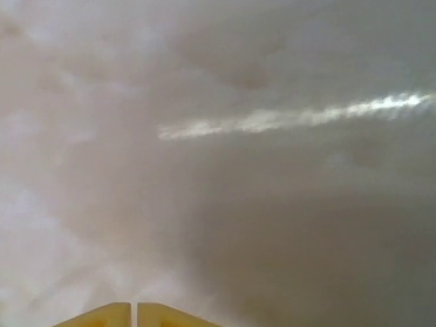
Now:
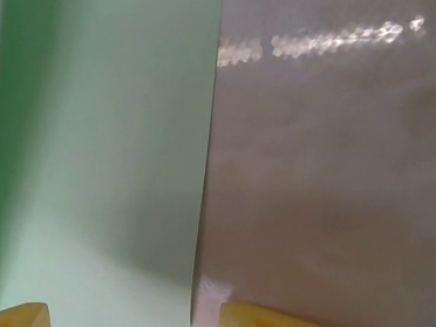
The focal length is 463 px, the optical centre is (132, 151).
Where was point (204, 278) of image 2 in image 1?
out of view
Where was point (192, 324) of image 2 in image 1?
out of view
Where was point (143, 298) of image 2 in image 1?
out of view
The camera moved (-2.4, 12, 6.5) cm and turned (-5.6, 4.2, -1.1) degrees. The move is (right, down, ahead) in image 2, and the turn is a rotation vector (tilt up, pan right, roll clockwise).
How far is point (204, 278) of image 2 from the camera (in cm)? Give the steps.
Same point in image 1: out of view, so can't triangulate
Depth ≈ 9.2 cm
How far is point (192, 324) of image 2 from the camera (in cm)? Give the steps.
Same point in image 1: out of view, so can't triangulate
Depth ≈ 9.8 cm
